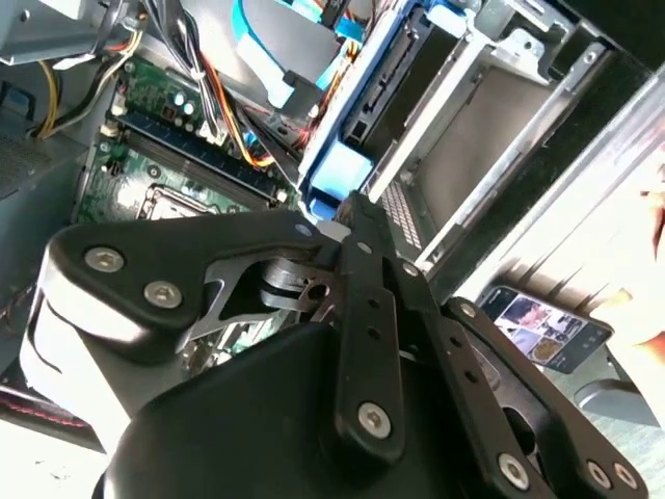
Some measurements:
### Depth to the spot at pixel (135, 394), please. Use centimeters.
~6.5cm

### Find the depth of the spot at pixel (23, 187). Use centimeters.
~28.2cm

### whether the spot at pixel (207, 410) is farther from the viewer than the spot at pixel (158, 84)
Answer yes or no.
no

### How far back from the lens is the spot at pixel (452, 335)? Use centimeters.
~9.6cm

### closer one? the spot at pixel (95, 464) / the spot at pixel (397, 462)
the spot at pixel (397, 462)

